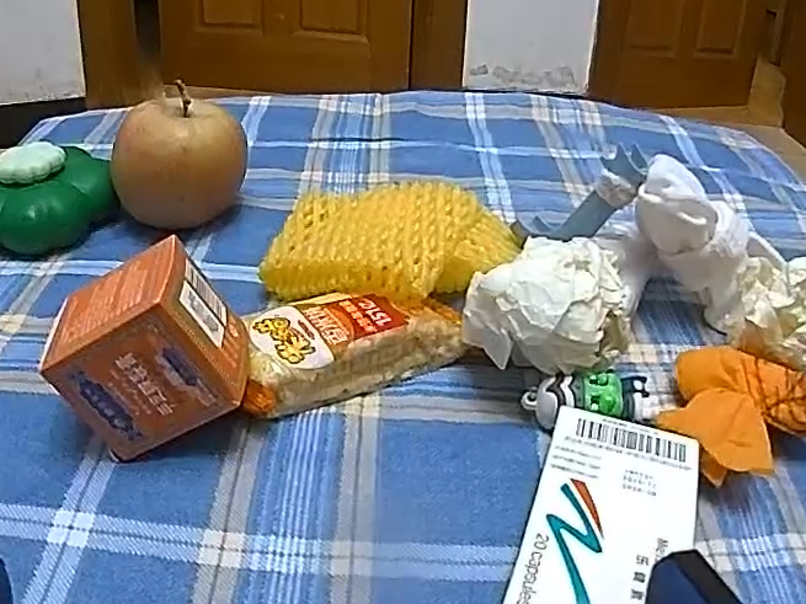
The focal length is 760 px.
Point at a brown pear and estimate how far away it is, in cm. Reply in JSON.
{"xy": [179, 164], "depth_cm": 33.9}
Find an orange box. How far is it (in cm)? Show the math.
Pixel: (148, 363)
Edge pixels: (75, 413), (222, 299)
Span in pixels = sqrt((222 - 75)^2 + (413 - 299)^2) = 186 px
Real span: about 5.8 cm
Distance from the camera = focal length * real span / span in pixels = 760 * 5.8 / 186 = 23.7 cm
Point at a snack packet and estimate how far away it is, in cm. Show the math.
Pixel: (351, 351)
Edge pixels: (337, 294), (359, 395)
Span in pixels = sqrt((359 - 337)^2 + (395 - 294)^2) = 103 px
Real span: about 3.9 cm
Distance from the camera = focal length * real span / span in pixels = 760 * 3.9 / 103 = 28.8 cm
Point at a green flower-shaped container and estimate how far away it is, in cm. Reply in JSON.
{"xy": [31, 201], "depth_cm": 34.4}
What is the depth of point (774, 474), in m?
0.235
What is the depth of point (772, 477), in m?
0.234
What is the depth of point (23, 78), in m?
1.805
